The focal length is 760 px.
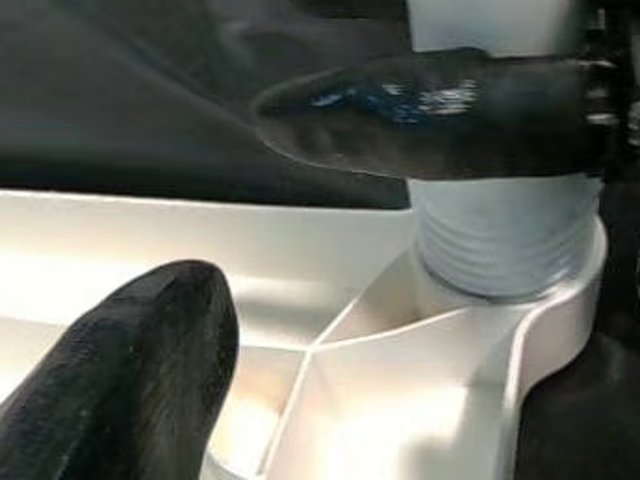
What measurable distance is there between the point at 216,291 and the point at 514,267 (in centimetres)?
10.4

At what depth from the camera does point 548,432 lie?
0.199 meters

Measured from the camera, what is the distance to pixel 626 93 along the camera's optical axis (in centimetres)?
12.2

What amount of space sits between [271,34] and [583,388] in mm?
223

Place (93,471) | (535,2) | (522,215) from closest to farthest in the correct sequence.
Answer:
(93,471)
(535,2)
(522,215)

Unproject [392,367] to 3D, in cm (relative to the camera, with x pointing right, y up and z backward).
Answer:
(1.9, -3.3, -19.8)

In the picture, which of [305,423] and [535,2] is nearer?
[535,2]

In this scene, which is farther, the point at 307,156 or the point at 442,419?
the point at 442,419

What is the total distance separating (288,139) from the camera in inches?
5.61

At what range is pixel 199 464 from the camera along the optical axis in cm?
9.1

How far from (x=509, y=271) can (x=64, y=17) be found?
307mm

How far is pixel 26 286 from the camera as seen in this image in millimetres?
261

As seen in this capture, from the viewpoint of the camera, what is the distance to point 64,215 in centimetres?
25.0

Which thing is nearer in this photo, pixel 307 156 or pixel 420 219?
pixel 307 156

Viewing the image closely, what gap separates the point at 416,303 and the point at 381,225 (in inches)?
0.94

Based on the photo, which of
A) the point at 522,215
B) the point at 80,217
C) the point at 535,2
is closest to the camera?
the point at 535,2

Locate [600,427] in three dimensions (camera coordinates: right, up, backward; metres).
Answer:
(0.074, -0.049, -0.197)

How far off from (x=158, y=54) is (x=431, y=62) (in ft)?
0.807

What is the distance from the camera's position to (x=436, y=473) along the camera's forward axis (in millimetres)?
189

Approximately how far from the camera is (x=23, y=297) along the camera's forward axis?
258 millimetres

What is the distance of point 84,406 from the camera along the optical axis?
0.221 feet

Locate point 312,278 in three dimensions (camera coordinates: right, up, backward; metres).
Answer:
(-0.002, -0.012, -0.231)

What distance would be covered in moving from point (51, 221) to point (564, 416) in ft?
0.561
